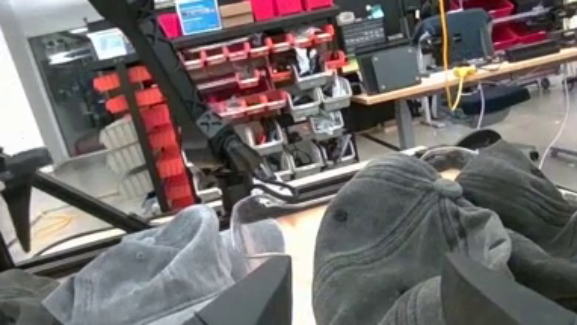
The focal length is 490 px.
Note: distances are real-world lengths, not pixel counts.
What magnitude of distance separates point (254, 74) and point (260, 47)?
0.446ft

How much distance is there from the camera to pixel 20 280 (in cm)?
55.5

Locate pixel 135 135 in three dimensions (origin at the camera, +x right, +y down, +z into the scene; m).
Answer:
(-0.899, -0.157, 2.956)

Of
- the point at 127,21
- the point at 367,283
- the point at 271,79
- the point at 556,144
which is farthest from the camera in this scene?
the point at 556,144

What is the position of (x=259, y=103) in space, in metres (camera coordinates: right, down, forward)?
(-0.143, -0.292, 2.492)

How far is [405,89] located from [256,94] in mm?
763

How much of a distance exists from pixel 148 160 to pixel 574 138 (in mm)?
2911

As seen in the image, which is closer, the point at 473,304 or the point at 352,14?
the point at 473,304

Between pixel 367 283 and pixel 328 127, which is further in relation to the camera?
pixel 328 127

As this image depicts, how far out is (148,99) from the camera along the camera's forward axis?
2.841m

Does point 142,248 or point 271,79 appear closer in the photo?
point 142,248

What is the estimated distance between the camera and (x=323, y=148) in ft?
8.400

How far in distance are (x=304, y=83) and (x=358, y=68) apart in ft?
1.151

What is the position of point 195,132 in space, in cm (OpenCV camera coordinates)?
(-13.2, -4.2, 71.6)

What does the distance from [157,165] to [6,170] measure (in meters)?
2.459

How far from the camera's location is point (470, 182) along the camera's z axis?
31.4cm

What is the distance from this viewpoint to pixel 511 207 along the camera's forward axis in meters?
0.297

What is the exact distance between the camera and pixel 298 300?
0.508m

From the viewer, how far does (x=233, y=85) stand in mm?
2493

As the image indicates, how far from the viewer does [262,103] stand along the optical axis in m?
2.484

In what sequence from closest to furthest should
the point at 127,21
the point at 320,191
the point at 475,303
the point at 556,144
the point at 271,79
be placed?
the point at 475,303 < the point at 127,21 < the point at 320,191 < the point at 271,79 < the point at 556,144

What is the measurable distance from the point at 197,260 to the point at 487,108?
117.98 inches

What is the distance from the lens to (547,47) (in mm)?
2757
